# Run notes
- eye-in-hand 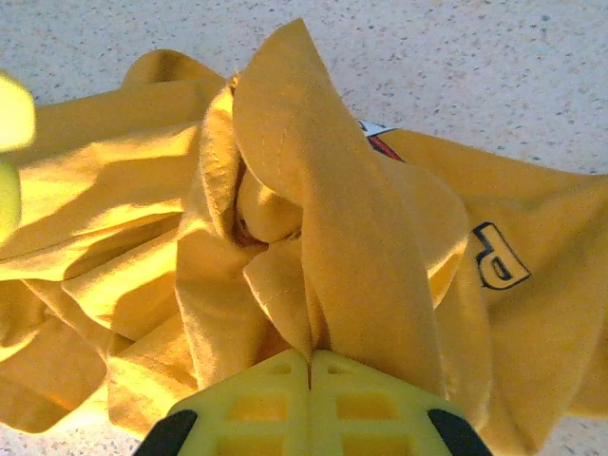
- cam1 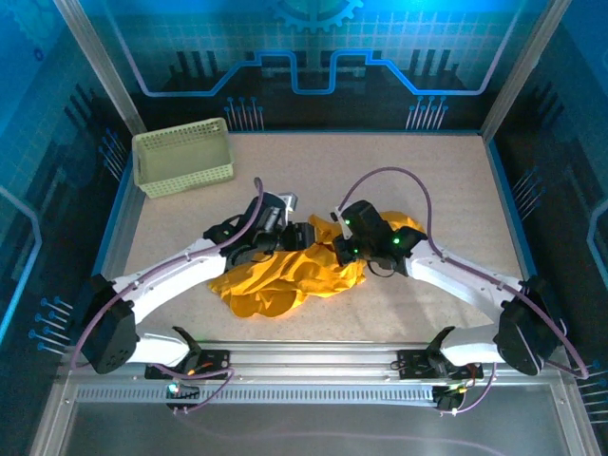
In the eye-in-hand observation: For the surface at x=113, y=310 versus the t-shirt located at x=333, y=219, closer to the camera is the t-shirt located at x=333, y=219.
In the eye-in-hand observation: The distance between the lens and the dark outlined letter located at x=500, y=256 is 0.185 m.
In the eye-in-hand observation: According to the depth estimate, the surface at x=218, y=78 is 0.252 m from the camera.
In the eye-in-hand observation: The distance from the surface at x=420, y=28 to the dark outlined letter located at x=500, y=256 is 0.163 m.
